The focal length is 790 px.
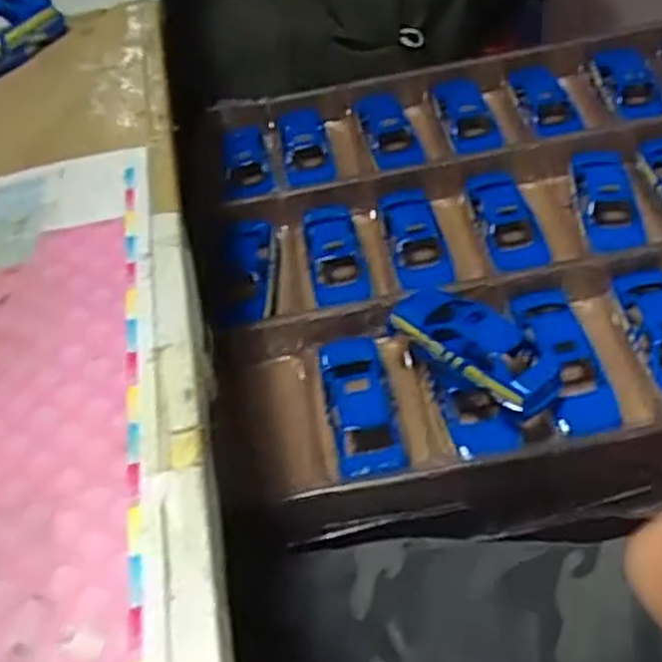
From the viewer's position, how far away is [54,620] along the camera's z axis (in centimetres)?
29.7

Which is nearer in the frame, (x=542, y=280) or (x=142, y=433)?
(x=142, y=433)

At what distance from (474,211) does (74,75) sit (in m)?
0.356

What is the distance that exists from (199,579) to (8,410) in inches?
4.84

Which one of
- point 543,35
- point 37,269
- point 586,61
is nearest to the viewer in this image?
point 37,269

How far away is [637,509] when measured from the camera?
1.927 ft

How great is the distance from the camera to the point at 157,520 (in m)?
0.317

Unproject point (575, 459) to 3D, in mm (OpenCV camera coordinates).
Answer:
(163, 85, 532)

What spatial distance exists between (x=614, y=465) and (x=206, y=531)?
13.38 inches

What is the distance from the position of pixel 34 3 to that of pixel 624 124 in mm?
491

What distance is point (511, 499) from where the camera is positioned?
56.3 cm

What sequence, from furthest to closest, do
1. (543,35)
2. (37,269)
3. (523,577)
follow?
1. (543,35)
2. (523,577)
3. (37,269)

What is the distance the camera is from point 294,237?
0.714 metres

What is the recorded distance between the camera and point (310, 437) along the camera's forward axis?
58.6cm

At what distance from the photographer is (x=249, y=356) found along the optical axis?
25.88 inches

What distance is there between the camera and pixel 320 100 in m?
0.811

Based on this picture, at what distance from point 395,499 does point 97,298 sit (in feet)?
0.849

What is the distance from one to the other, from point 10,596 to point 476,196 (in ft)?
1.698

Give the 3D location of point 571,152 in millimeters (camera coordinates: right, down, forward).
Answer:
(221, -164, 712)

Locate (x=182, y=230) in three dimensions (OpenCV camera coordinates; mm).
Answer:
(-79, -54, 424)

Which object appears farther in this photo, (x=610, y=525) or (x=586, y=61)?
(x=586, y=61)

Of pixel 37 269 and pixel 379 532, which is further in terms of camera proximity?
pixel 379 532

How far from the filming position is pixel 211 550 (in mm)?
310
